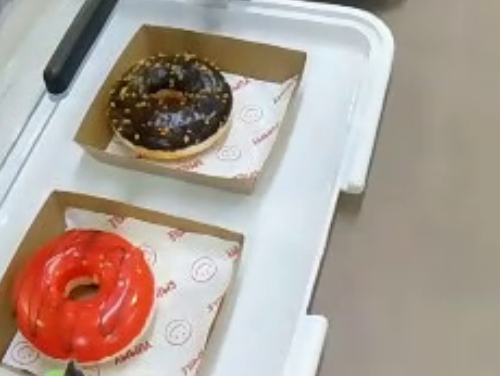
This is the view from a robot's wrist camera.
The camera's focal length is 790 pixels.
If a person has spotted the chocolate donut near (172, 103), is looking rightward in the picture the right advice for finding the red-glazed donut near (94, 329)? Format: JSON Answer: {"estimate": "no"}
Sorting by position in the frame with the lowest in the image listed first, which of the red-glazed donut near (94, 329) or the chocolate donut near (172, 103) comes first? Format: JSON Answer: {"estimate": "the red-glazed donut"}
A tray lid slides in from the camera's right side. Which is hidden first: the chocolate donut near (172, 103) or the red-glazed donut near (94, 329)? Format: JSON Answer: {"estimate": "the chocolate donut"}
